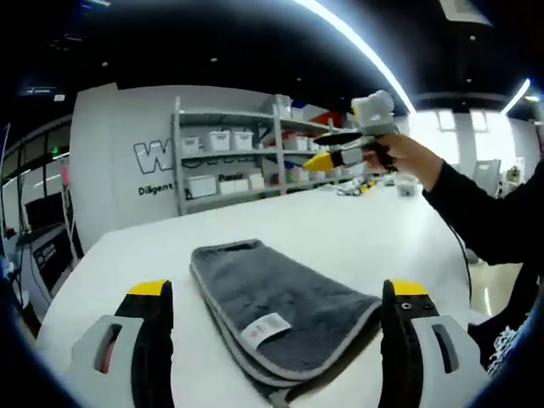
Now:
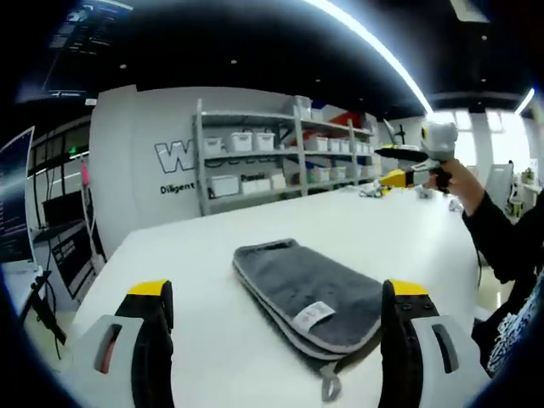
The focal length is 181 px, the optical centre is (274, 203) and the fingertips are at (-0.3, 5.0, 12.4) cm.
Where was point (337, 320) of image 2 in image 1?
[294, 336]
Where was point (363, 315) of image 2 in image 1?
[327, 331]
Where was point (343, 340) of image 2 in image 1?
[298, 363]
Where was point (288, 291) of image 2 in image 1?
[243, 299]
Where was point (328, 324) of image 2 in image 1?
[281, 341]
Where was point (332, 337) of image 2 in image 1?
[285, 358]
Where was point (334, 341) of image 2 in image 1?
[286, 364]
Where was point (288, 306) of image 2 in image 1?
[238, 317]
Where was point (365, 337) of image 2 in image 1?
[328, 359]
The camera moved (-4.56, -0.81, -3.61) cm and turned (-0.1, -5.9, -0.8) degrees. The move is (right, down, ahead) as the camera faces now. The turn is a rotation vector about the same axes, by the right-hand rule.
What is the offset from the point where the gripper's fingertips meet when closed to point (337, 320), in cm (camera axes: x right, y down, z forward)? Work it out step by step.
Same point in image 1: (294, 336)
Lens distortion: too large to triangulate
Depth ≈ 18.4 cm
Right of the camera ≈ 8.0 cm
Down from the camera ≈ 14.7 cm
From the fingertips = (right, down, depth) − fingertips = (8.0, 14.7, 18.4) − (-0.3, 5.0, 12.4) = (8.3, 9.7, 6.0) cm
If I closed now, would that point be between the fingertips? no
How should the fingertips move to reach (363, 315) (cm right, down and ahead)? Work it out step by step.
Same point in image 1: (327, 331)
Lens distortion: too large to triangulate
Depth ≈ 17.9 cm
Right of the camera ≈ 11.4 cm
Down from the camera ≈ 14.4 cm
From the fingertips = (right, down, depth) − fingertips = (11.4, 14.4, 17.9) − (-0.3, 5.0, 12.4) = (11.7, 9.4, 5.5) cm
If I closed now, would that point be between the fingertips? no
